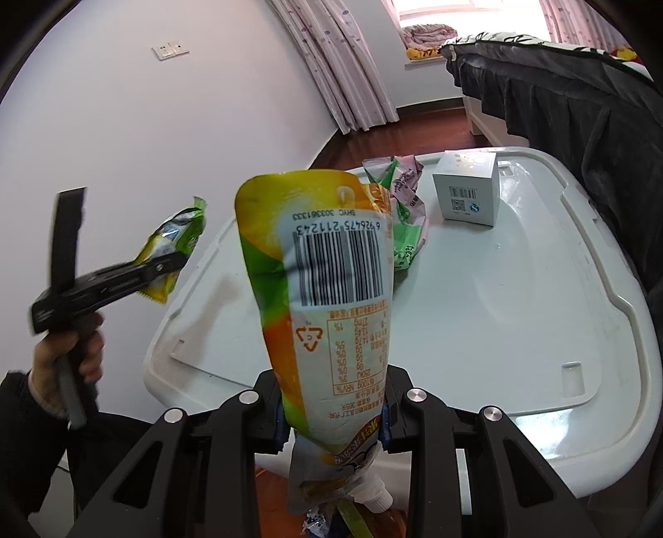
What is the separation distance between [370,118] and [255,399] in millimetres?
2073

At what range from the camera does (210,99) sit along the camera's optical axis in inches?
27.64

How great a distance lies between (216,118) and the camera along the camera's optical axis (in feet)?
2.444

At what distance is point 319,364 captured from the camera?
0.066 meters

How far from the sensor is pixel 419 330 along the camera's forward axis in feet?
0.649

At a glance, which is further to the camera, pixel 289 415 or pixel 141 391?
pixel 141 391

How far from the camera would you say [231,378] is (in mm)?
246

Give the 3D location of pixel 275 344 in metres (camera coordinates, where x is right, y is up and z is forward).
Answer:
(-0.016, -0.015, 0.068)

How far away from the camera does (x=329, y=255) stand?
0.060 meters

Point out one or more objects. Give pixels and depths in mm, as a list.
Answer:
- white box (468,190): 215 mm
- wrapper (176,230): 221 mm

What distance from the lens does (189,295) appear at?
1.333ft

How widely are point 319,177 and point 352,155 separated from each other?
1.674 meters

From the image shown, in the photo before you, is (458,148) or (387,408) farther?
(458,148)

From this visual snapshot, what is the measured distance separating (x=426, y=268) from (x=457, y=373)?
0.109m

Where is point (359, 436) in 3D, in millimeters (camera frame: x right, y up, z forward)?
(8, -49, 74)

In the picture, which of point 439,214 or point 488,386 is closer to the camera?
point 488,386

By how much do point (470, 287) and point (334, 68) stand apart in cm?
197.7

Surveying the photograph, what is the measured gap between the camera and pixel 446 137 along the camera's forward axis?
3.928 ft
